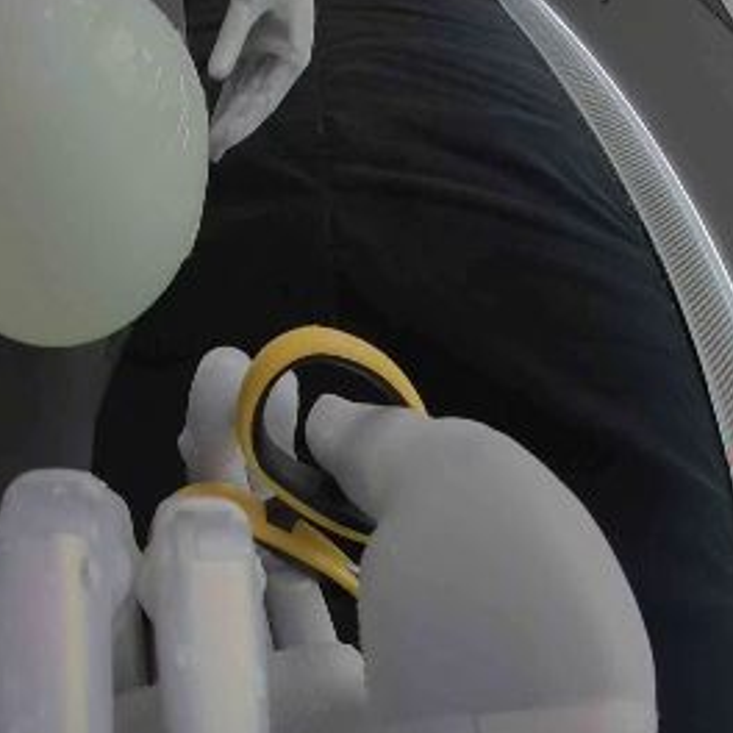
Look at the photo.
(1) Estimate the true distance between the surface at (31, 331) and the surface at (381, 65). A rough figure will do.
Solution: 59 inches
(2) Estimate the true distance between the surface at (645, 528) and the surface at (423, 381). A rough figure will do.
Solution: 27 inches
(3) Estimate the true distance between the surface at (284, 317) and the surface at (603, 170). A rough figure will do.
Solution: 61 inches
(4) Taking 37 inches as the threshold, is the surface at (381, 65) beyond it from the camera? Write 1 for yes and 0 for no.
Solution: 1
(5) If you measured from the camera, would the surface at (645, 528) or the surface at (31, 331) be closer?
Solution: the surface at (31, 331)
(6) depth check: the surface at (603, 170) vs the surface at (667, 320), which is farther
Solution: the surface at (603, 170)
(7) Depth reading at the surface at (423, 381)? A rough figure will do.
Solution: 31 inches
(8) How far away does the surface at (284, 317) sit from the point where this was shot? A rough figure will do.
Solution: 30 inches
